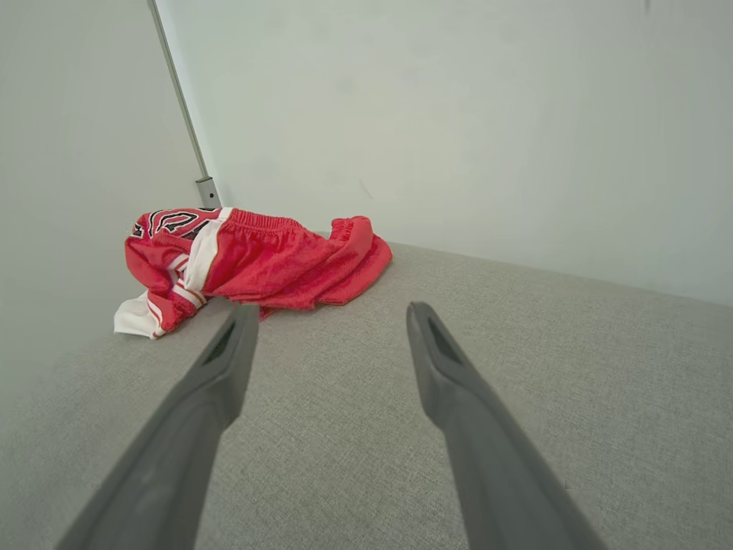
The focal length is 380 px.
Can you tell how far the point at x=393, y=340 is from the camera? No need to be exact.
=> Estimated at 31 cm.
Depth reading at the point at x=614, y=331? No need to be exact.
=> It's 29 cm away.
What's the depth of the point at x=669, y=526 in this frame? No need to be exact.
=> That's 17 cm.
The point at x=393, y=340 is how far from the point at x=473, y=317? No need to be exact.
=> It's about 7 cm.
Next: the point at x=360, y=496 or the point at x=91, y=322, which is closer to the camera?
=> the point at x=360, y=496
Where along the depth axis is the point at x=473, y=317, counting from the camera? No need to be exact.
=> 32 cm or so.
From where this photo was taken, how far away is the point at x=26, y=498? No need to be exact.
=> That's 24 cm.
